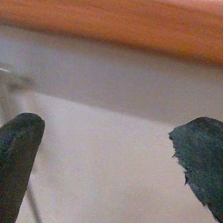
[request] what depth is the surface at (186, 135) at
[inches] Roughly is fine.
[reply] 4
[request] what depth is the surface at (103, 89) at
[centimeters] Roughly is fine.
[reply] 16
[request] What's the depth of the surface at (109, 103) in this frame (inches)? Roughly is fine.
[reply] 7
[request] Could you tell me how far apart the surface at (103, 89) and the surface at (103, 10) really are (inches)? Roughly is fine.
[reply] 3
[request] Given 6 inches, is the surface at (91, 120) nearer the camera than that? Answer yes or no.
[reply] no
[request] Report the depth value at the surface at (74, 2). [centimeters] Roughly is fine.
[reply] 11
